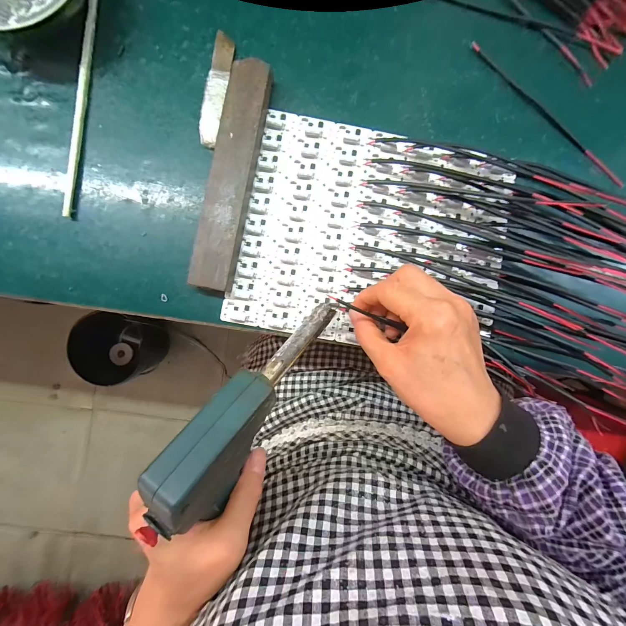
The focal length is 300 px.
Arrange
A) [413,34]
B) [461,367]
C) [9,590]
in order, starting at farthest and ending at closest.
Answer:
[9,590], [413,34], [461,367]

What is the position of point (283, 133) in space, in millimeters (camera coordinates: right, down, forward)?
(-27, -165, 272)

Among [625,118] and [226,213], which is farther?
[625,118]

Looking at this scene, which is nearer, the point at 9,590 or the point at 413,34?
the point at 413,34

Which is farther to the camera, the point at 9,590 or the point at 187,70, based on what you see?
the point at 9,590

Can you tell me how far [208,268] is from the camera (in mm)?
252

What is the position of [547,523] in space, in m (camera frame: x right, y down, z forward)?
(0.148, 0.133, 0.187)

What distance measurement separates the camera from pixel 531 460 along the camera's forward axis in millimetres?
193

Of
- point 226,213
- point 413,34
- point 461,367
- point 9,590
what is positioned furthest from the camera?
point 9,590

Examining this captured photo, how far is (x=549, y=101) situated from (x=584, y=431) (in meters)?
0.52

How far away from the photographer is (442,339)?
185mm

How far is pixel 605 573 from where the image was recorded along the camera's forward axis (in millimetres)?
204

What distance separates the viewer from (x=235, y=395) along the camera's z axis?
6.93 inches

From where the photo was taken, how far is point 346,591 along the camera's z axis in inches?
6.36

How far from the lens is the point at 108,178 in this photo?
0.875ft

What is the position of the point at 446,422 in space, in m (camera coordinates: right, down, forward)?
(0.088, 0.073, 0.196)

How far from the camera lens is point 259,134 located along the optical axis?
0.26 meters

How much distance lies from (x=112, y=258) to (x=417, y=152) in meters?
0.29

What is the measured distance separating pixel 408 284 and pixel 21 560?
1430mm

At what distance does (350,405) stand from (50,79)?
1.387 feet

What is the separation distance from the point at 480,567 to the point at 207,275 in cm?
26.3

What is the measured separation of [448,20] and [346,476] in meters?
0.42

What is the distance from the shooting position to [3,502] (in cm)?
96.8
